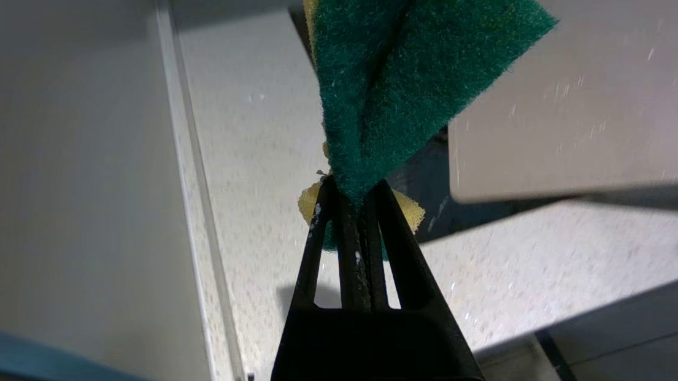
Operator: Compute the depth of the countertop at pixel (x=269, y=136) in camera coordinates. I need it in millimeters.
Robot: Looks like 447 mm.
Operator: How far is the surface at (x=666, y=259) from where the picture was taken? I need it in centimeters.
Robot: Close to 36.0 cm.
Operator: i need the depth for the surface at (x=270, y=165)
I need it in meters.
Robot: Maybe 0.422 m.
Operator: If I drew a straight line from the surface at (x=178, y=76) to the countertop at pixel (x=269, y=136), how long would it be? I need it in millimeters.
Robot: It's about 125 mm.
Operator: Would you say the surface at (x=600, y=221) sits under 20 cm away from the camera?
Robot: No.
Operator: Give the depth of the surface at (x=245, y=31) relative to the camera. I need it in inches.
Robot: It's about 21.8 in away.
